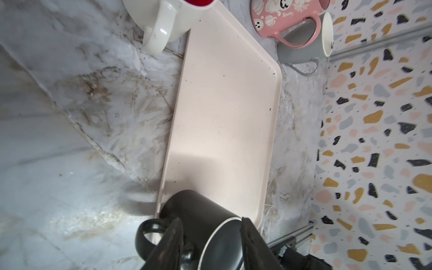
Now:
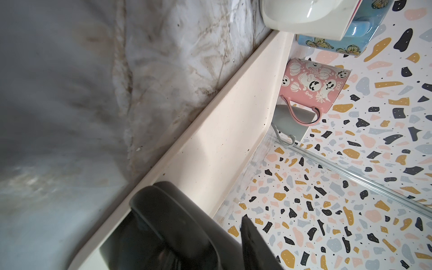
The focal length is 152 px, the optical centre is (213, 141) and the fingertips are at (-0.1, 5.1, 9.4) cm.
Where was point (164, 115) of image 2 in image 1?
[146, 155]
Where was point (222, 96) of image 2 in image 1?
[174, 113]
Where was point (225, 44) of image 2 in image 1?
[153, 87]
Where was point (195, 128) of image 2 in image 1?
[168, 148]
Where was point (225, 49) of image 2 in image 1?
[156, 89]
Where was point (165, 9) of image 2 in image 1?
[104, 119]
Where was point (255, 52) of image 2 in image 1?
[183, 59]
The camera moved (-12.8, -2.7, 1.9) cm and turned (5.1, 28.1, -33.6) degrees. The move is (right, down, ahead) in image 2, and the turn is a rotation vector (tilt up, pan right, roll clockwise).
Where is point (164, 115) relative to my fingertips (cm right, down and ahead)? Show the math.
Match in image 1: (146, 155)
Lens distortion: small
Without the rotation = (146, 155) rotated by (-5.1, -28.1, 33.6) degrees = (26, 91)
Disparity in x = 26 - 164 = -138 px
Pixels from centre = 26 - 213 = -187 px
Depth = (focal length · move right - pixels from centre · move ahead) / disparity = (152 · (-12.8) - (-187) · 1.9) / (-138) = (-1945.6 - (-355.3)) / (-138) = -1590.3 / (-138) = 11.5 cm
Right of the camera = (x - centre x) · depth / focal length = (164 - 213) · 11.5 / 152 = -3.7 cm
Down from the camera = (y - centre y) · depth / focal length = (115 - 141) · 11.5 / 152 = -2.0 cm
Offset = (right, down, depth) - fingertips = (-3.7, -2.0, 11.5) - (-0.1, 5.1, 9.4) = (-3.6, -7.1, 2.1) cm
Would closing now pinch that exact spot? no
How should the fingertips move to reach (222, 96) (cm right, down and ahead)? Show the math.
Match in image 1: (174, 113)
Lens distortion: small
Without the rotation = (174, 113) rotated by (-5.1, -28.1, 33.6) degrees = (109, 75)
Disparity in x = 109 - 222 = -113 px
Pixels from centre = 109 - 213 = -104 px
Depth = (focal length · move right - pixels from centre · move ahead) / disparity = (152 · (-12.8) - (-104) · 1.9) / (-113) = (-1945.6 - (-197.6)) / (-113) = -1748 / (-113) = 15.5 cm
Right of the camera ≈ 0.9 cm
Down from the camera ≈ -4.3 cm
Offset = (right, down, depth) - fingertips = (0.9, -4.3, 15.5) - (-0.1, 5.1, 9.4) = (1.0, -9.4, 6.1) cm
Would closing now pinch that exact spot? no
